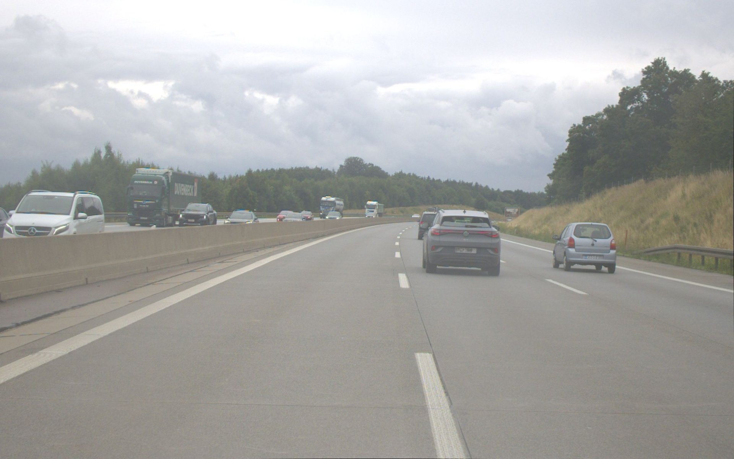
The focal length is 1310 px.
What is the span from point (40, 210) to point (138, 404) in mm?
29892

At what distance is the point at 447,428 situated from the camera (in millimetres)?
9234

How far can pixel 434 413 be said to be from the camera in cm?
984

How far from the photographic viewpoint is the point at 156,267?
1166 inches

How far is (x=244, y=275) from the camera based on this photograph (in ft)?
90.4

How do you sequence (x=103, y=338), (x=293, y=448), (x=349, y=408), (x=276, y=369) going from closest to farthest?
1. (x=293, y=448)
2. (x=349, y=408)
3. (x=276, y=369)
4. (x=103, y=338)

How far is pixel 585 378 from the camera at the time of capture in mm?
12218

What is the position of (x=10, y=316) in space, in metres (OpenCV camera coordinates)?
(-4.68, 1.20, 17.35)

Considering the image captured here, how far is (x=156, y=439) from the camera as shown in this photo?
8.57 metres

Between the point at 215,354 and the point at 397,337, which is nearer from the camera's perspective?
the point at 215,354

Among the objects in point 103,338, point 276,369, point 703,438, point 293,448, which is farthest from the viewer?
point 103,338

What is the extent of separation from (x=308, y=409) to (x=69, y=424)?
1818 millimetres

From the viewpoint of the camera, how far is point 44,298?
21.0m

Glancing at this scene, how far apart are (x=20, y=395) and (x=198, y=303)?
9.56m

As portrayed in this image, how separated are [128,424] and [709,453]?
3.90 m

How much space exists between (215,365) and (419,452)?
457 centimetres

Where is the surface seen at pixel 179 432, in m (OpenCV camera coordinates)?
(-1.26, 1.39, 8.87)

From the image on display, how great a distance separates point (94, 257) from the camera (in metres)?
25.0

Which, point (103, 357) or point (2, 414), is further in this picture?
point (103, 357)

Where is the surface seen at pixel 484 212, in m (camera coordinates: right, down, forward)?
(2.82, -0.29, 30.86)

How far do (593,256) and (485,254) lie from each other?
6983mm

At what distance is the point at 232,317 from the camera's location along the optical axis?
699 inches

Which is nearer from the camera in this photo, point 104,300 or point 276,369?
point 276,369
